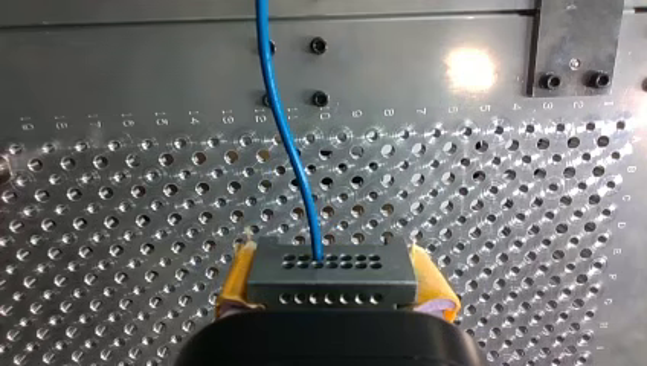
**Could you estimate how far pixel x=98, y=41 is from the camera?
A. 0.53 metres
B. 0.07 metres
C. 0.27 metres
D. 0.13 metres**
C. 0.27 metres

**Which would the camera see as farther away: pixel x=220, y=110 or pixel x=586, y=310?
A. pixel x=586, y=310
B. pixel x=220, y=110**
A. pixel x=586, y=310

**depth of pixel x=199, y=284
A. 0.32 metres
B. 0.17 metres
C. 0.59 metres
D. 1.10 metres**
A. 0.32 metres

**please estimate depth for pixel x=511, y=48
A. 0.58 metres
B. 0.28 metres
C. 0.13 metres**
B. 0.28 metres

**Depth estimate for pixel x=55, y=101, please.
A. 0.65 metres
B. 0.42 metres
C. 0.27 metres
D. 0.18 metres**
C. 0.27 metres

